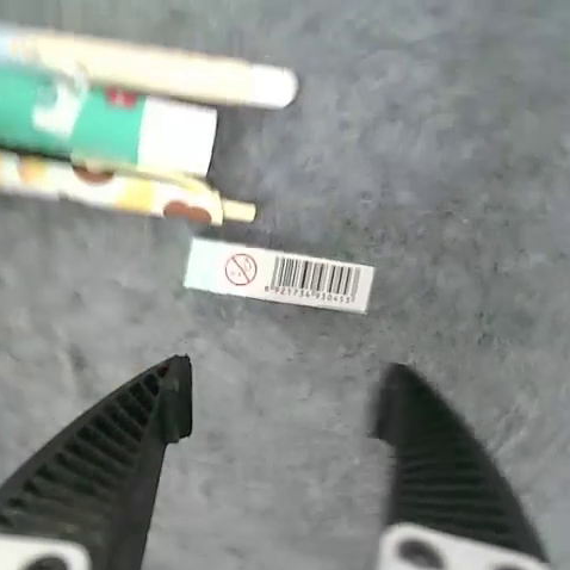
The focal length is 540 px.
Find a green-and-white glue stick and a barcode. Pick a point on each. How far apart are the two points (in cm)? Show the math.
Green-and-white glue stick: at (66, 116), depth ≈ 15.5 cm
Barcode: at (277, 276), depth ≈ 17.3 cm
Offset across the image ≈ 7.7 cm
Depth offset = 17.3 - 15.5 = 1.8 cm
Straight-line distance = √(offset across the image² + depth offset²) = √(7.7² + 1.8²) = 7.9 cm
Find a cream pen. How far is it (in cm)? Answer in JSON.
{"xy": [142, 72], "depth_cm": 16.9}
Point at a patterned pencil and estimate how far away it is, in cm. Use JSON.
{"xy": [59, 179], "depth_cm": 16.5}
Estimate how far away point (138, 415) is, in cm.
10.8
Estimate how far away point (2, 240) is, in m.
0.174
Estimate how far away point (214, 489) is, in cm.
19.5
